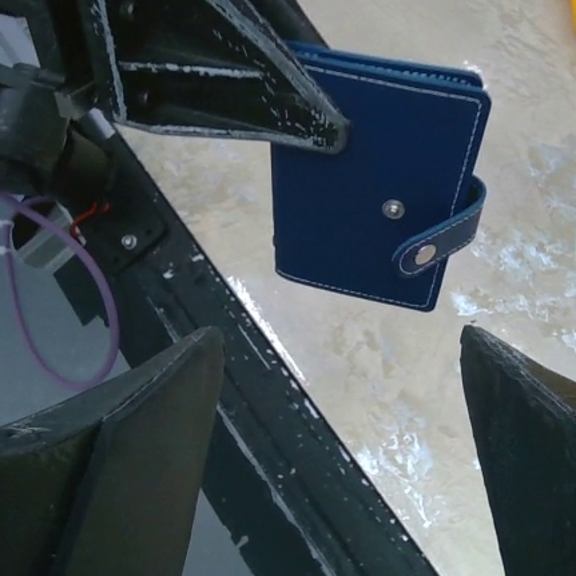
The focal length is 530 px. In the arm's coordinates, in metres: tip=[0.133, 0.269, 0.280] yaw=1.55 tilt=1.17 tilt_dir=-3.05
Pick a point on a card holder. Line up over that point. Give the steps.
Card holder: at (374, 217)
Going straight down, the gripper lands at: (426, 394)
Offset right in the image ≈ 0.002 m
Offset up in the image ≈ 0.055 m
Image right, in the arm's axes = (cos(yaw), sin(yaw)) = (cos(1.55), sin(1.55)) = (0.021, 1.000)
Image up, in the arm's axes = (-sin(yaw), cos(yaw)) = (-1.000, 0.021)
Move = offset right × image right + offset up × image up = 0.002 × (0.021, 1.000) + 0.055 × (-1.000, 0.021) = (-0.055, 0.003) m
Goal = tip + move = (0.133, 0.269) + (-0.055, 0.003) = (0.078, 0.272) m
Length of the move = √((-0.055)² + 0.003²) = 0.055 m
Lined up to begin with (within 0.02 m)? 0.055 ≥ 0.02, so no
